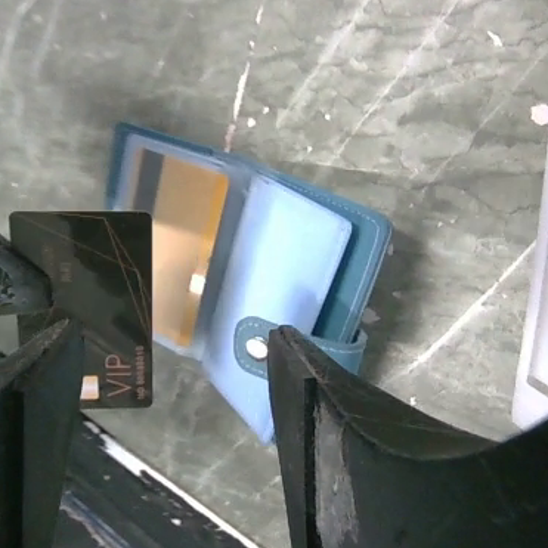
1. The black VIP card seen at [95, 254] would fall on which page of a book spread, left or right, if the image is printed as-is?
left
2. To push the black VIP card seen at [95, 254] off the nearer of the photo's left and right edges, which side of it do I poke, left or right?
right
